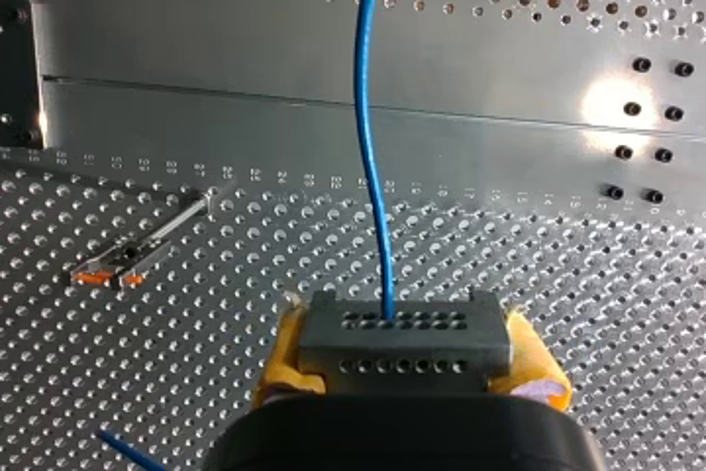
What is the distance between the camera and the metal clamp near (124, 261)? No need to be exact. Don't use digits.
Three hundred twelve millimetres.
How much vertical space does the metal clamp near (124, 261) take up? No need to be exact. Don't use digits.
One hundred fifty-six millimetres.
